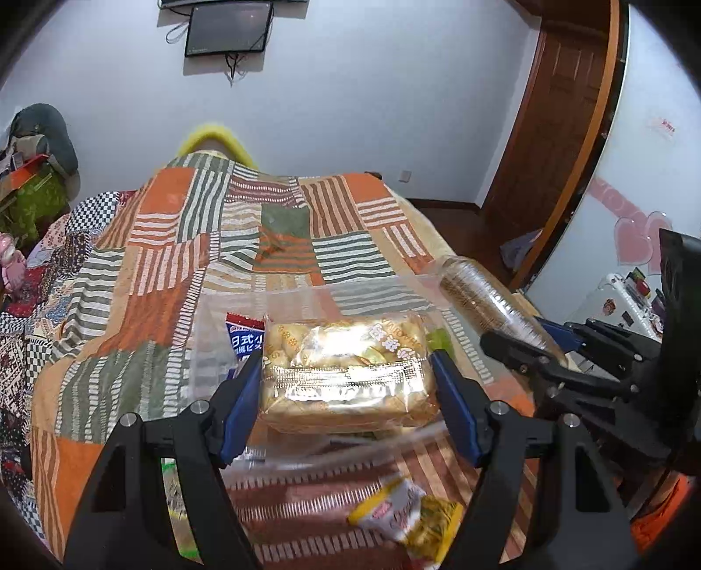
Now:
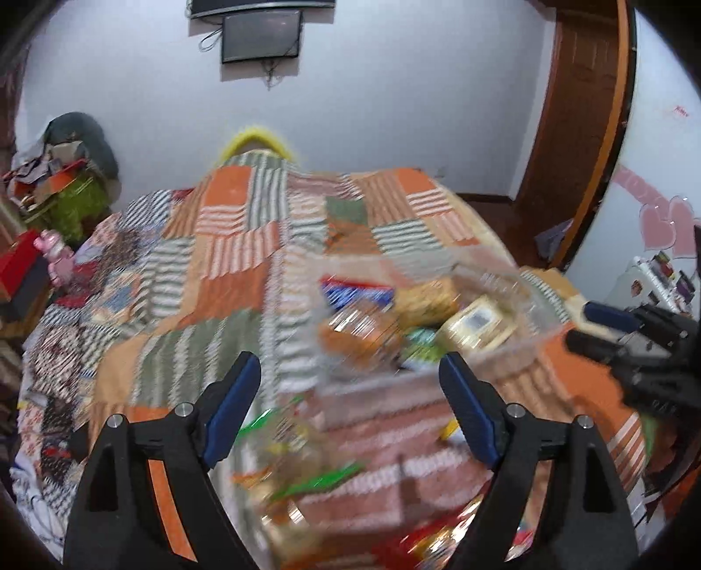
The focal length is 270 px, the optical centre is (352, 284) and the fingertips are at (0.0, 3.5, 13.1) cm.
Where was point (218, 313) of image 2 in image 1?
[130, 343]
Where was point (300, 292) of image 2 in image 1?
[214, 321]
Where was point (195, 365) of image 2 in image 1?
[104, 402]
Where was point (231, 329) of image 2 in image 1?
[137, 365]
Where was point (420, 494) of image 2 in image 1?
out of view
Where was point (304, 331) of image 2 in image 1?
[209, 371]
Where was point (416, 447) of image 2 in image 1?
[320, 526]
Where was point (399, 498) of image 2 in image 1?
out of view
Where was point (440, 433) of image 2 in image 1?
[350, 513]
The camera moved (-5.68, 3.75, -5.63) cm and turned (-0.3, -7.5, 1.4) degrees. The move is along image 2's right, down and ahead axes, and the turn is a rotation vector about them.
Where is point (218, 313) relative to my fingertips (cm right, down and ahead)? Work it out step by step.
Match in image 1: (130, 343)
Lens distortion: too large to triangulate
Depth by eye ≈ 32.8 cm
Right of the camera ≈ -17.9 cm
Down from the camera ≈ 4.0 cm
From the fingertips = (right, down, depth) - fingertips = (-17.9, 4.0, 32.8) - (0.0, 3.5, 13.1) = (-17.9, 0.5, 19.7) cm
Is that point where the fingertips would close? no
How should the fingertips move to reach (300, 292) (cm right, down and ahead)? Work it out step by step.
Match in image 1: (214, 321)
Lens distortion: too large to triangulate
Depth by eye ≈ 38.5 cm
Right of the camera = (x - centre x) * depth / focal length = (300 - 352) * 38.5 / 270 = -7.4 cm
Down from the camera = (y - centre y) * depth / focal length = (292 - 284) * 38.5 / 270 = 1.1 cm
From the fingertips = (right, down, depth) - fingertips = (-7.4, 1.1, 38.5) - (0.0, 3.5, 13.1) = (-7.4, -2.4, 25.4) cm
Is that point where the fingertips would close? no
